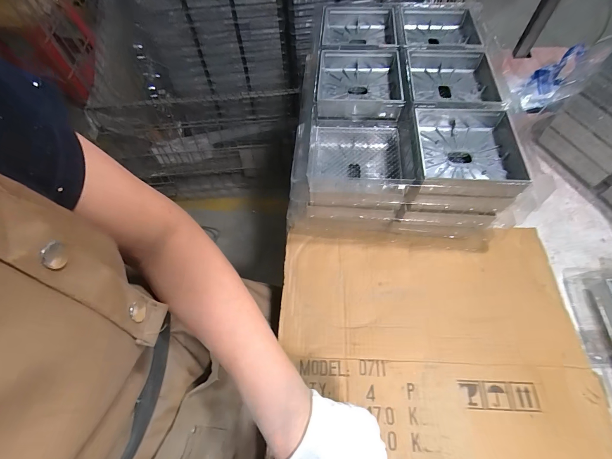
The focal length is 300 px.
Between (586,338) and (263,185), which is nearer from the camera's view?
(586,338)

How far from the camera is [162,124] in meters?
1.179

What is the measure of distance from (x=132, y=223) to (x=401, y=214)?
0.349 metres

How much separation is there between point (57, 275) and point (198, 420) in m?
0.253

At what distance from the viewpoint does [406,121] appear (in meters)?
0.477

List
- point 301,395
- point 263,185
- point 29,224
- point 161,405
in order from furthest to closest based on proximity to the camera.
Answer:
point 263,185 → point 161,405 → point 301,395 → point 29,224

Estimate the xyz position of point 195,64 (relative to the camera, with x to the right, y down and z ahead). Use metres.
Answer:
(-0.418, -0.624, 1.129)

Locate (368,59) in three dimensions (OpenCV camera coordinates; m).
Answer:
(0.115, -0.314, 0.551)

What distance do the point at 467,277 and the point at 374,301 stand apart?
15.3 centimetres

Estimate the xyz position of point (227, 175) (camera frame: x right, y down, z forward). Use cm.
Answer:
(-35.4, -24.4, 134.3)

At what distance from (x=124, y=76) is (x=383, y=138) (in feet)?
4.586

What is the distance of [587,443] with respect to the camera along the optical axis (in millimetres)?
364

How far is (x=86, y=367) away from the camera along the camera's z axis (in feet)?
0.551

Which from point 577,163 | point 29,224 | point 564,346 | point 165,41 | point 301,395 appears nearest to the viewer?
point 29,224

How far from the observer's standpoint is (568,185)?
1.847 ft

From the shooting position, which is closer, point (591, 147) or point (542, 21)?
point (591, 147)

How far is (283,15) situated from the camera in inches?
39.32

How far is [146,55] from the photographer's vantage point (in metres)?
1.155

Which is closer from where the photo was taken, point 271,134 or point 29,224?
point 29,224

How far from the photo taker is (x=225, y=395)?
1.249 feet

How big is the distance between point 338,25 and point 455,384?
71.5 centimetres

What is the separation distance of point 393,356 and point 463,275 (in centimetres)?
17.3

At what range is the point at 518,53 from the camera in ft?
2.549
